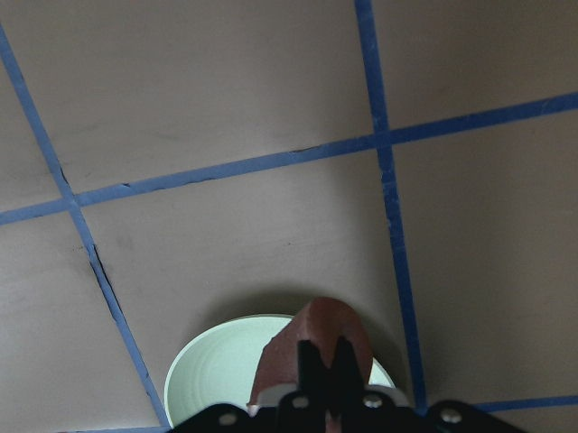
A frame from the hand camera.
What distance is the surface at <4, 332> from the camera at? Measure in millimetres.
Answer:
around 381 mm
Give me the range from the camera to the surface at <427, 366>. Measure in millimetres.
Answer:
around 338 mm
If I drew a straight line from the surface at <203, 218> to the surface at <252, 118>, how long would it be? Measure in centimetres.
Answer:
around 8.5 cm
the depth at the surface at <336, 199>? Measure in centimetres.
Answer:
around 29.5 cm
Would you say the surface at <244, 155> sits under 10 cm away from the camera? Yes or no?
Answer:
no
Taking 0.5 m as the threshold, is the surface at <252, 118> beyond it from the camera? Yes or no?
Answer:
no
